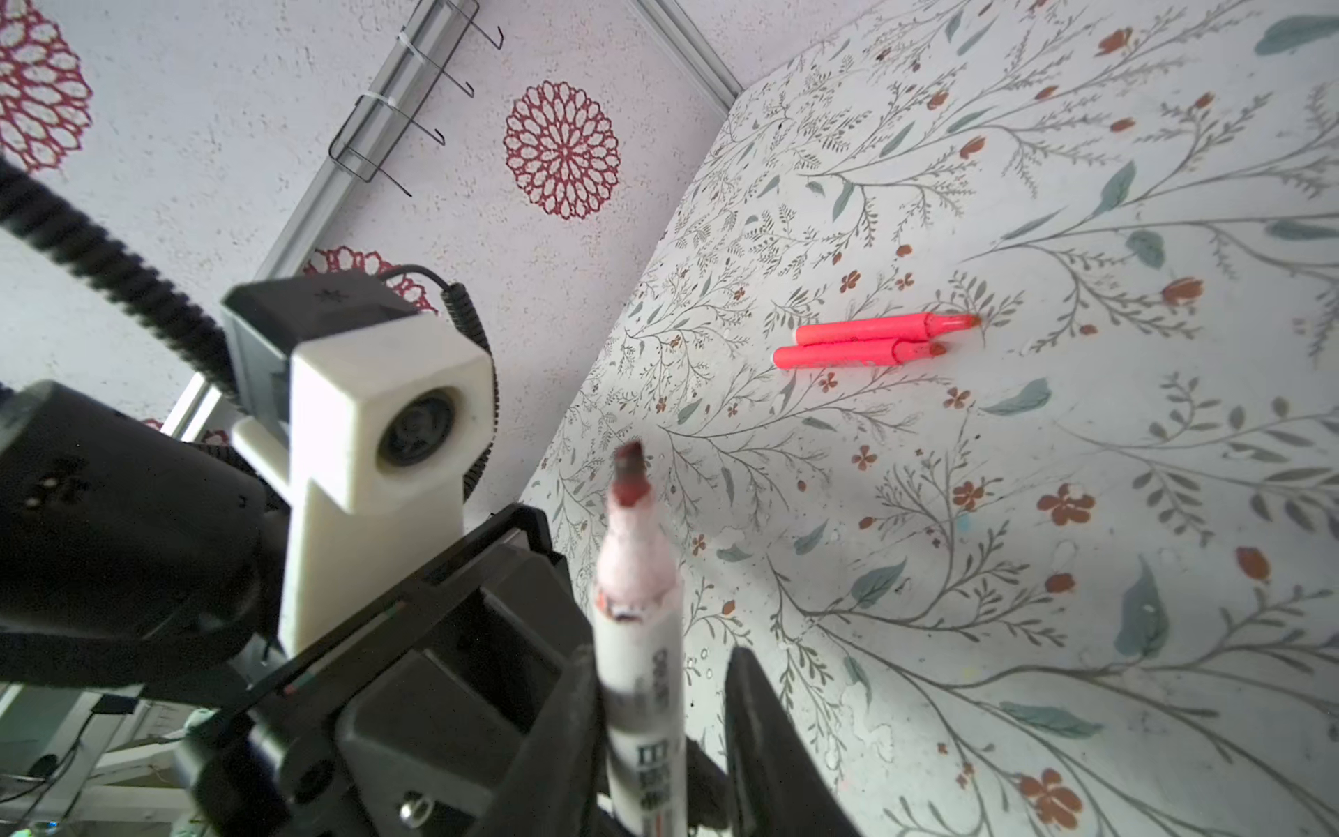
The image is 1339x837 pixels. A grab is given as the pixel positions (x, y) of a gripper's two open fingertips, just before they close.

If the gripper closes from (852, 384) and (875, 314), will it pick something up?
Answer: Yes

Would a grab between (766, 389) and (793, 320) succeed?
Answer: No

